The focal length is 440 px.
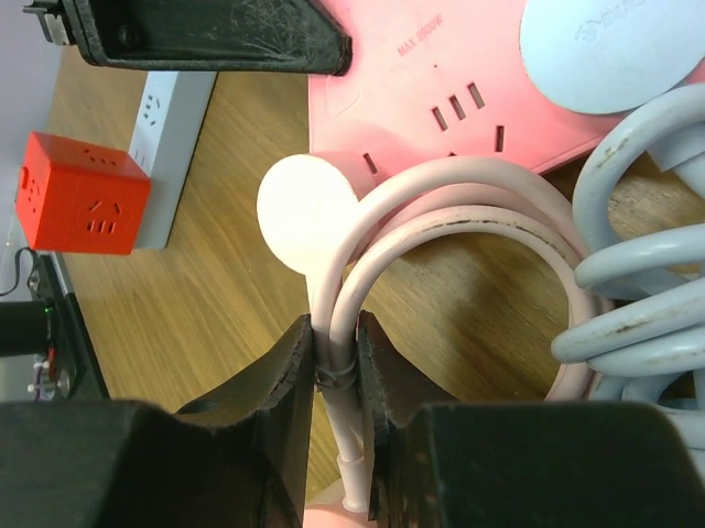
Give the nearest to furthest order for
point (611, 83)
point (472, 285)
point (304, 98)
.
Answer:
point (611, 83) < point (472, 285) < point (304, 98)

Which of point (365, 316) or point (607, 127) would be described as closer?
point (607, 127)

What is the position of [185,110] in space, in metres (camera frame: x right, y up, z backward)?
(-0.113, 0.105, -0.289)

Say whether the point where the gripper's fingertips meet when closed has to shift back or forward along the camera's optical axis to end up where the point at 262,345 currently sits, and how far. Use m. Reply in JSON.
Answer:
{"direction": "forward", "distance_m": 0.106}

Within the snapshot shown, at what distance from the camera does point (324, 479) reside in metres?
0.222

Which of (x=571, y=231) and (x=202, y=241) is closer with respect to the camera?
(x=571, y=231)

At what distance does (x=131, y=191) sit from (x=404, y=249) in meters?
0.233

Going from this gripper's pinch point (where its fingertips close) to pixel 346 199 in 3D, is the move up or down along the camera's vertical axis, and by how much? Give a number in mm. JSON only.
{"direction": "up", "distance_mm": 38}

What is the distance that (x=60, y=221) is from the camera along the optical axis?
0.263 m

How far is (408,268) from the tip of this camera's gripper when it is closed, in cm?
5.4

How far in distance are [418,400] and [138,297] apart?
35.0cm

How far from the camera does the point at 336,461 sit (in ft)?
0.713

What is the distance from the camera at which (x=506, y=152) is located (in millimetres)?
127

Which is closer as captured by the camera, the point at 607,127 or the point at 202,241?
the point at 607,127

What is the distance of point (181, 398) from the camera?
31.7cm

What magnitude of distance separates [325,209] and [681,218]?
0.348 ft

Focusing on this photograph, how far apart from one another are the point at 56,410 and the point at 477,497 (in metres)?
0.033

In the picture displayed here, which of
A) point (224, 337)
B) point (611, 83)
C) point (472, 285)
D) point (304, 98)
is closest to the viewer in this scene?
point (611, 83)

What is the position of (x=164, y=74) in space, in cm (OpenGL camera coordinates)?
(-12.5, 12.7, -28.3)

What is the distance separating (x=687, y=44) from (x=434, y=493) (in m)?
0.115

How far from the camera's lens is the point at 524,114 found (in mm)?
121

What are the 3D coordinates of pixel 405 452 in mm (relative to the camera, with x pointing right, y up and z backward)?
(5, -20, -46)

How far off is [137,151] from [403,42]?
247 mm

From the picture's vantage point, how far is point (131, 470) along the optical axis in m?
0.032

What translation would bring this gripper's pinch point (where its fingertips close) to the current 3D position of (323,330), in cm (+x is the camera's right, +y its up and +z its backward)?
(-0.4, 0.0, 2.1)

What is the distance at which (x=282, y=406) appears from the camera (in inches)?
3.01

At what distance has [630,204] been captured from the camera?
0.137 metres
